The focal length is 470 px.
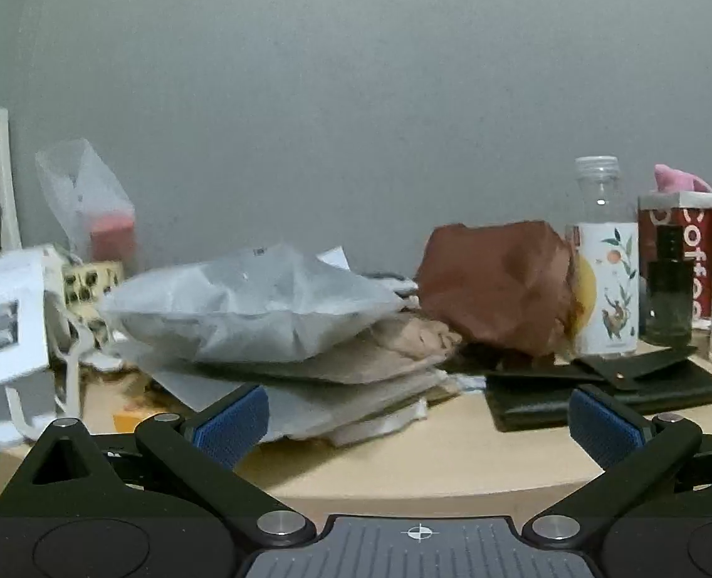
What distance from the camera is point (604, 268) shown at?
33.6 cm

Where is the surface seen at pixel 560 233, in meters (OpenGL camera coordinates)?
(0.266, 0.073, -0.566)

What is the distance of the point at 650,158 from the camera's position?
53.1 cm

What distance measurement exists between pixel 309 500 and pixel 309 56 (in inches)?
21.87

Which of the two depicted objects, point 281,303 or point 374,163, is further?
point 374,163

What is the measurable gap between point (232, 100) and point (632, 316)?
56.4cm

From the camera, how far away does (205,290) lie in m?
0.24

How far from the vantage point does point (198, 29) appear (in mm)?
594

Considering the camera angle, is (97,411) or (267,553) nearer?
(267,553)

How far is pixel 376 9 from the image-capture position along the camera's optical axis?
1.820ft

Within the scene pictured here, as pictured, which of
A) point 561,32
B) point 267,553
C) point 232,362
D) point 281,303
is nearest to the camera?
point 267,553

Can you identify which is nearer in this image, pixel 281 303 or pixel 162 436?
pixel 162 436

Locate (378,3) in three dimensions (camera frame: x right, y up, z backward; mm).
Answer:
(19, 390, -553)

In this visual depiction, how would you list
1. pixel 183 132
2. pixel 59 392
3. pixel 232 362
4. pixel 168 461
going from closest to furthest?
pixel 168 461
pixel 232 362
pixel 59 392
pixel 183 132

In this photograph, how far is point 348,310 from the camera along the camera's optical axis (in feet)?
0.75

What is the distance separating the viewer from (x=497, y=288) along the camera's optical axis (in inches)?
14.32

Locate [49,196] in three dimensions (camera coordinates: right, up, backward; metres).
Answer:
(-0.438, 0.126, -0.547)

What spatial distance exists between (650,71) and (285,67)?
1.692 ft

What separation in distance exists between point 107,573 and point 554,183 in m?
0.61

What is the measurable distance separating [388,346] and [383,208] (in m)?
0.33

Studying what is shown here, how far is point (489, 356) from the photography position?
368mm

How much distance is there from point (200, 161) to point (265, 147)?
0.10 m

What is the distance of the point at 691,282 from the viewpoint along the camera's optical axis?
1.198ft
